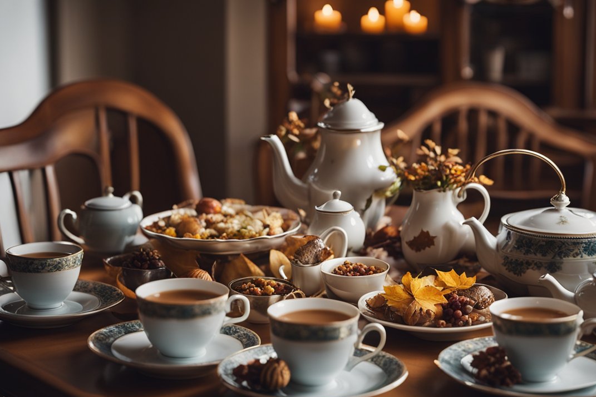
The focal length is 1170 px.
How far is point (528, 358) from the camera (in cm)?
106.2
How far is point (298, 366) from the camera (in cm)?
104.5
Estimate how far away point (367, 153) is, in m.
1.481
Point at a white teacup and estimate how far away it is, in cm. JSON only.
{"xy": [542, 333], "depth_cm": 105.2}
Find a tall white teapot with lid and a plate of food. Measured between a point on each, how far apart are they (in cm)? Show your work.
Tall white teapot with lid: at (338, 164), depth ~ 147.5 cm
Plate of food: at (222, 227), depth ~ 139.4 cm
Difference in the image plane ~ 16.1 cm
Depth difference = 147.5 - 139.4 = 8.1 cm
Total distance = sqrt(difference in the image plane**2 + depth difference**2) = sqrt(16.1**2 + 8.1**2) = 18.0 cm
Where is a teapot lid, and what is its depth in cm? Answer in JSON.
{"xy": [562, 219], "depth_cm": 127.8}
